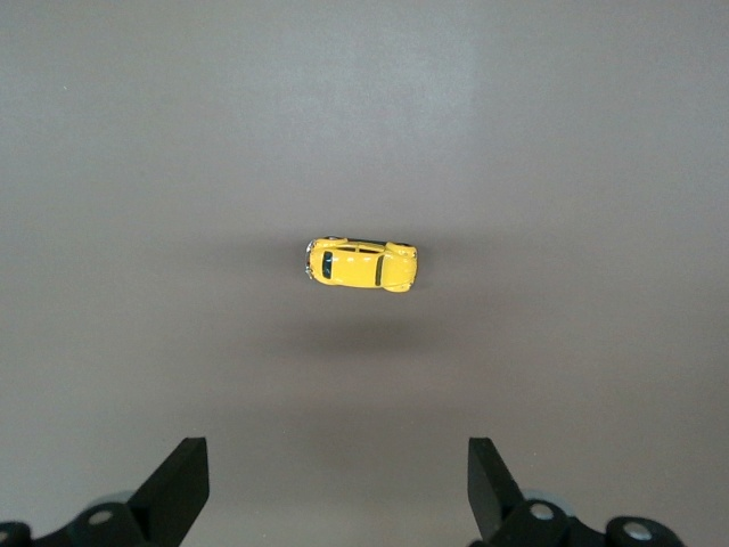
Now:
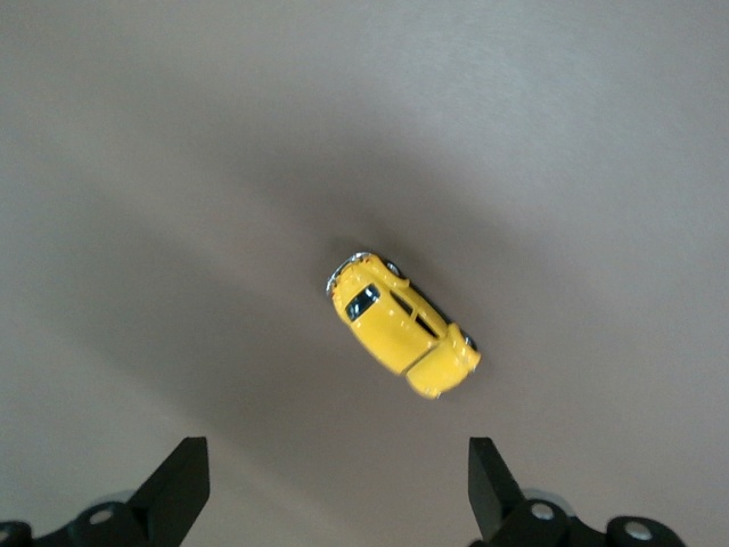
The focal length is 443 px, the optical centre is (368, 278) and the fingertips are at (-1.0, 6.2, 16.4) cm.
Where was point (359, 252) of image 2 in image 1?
[311, 245]
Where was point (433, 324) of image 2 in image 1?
[372, 248]
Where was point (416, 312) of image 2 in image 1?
[358, 248]
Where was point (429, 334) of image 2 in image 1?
[373, 253]
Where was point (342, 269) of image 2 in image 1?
[308, 259]
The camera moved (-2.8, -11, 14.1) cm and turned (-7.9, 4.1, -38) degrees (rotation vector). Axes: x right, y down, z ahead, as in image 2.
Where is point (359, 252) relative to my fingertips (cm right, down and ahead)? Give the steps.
Same point in image 1: (311, 245)
Lens distortion: small
Without the rotation = (311, 245) rotated by (7.9, -4.1, 38) degrees = (333, 147)
Shift in y = 147 - 252 = -105 px
Pixels from centre = 147 - 278 = -131 px
Depth = (focal length * move down - pixels from centre * move ahead) / shift = (443 * (-11) - (-131) * 14.1) / (-105) = (-4873 - (-1847.1)) / (-105) = -3025.9 / (-105) = 28.8 cm
Right of the camera = (x - centre x) * depth / focal length = (359 - 368) * 28.8 / 443 = -0.6 cm
Down from the camera = (y - centre y) * depth / focal length = (252 - 278) * 28.8 / 443 = -1.7 cm
Offset = (right, down, depth) - fingertips = (-0.6, -1.7, 28.8) - (-1.0, 6.2, 16.4) = (0.4, -7.9, 12.4) cm
Would closing now pinch that exact spot? no
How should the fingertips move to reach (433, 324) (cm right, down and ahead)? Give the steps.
Same point in image 1: (372, 248)
Lens distortion: small
Without the rotation = (372, 248) rotated by (7.9, -4.1, 38) degrees = (380, 189)
Shift in y = 189 - 324 = -135 px
Pixels from centre = 189 - 278 = -89 px
Depth = (focal length * move down - pixels from centre * move ahead) / shift = (443 * (-11) - (-89) * 14.1) / (-135) = (-4873 - (-1254.9)) / (-135) = -3618.1 / (-135) = 26.8 cm
Right of the camera = (x - centre x) * depth / focal length = (433 - 368) * 26.8 / 443 = 3.9 cm
Down from the camera = (y - centre y) * depth / focal length = (324 - 278) * 26.8 / 443 = 2.8 cm
Offset = (right, down, depth) - fingertips = (3.9, 2.8, 26.8) - (-1.0, 6.2, 16.4) = (4.9, -3.4, 10.4) cm
Would closing now pinch that exact spot? no
